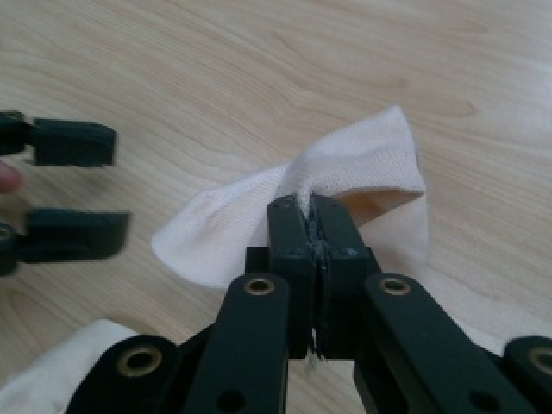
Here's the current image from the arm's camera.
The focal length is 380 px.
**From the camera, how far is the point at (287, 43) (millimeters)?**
~249 mm

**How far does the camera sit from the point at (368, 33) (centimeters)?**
~24.3 cm

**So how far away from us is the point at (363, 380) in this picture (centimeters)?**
~7.6 cm

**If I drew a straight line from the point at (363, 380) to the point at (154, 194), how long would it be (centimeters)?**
~16.6 cm

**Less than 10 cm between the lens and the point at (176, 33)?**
no

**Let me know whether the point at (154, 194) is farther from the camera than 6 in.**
yes

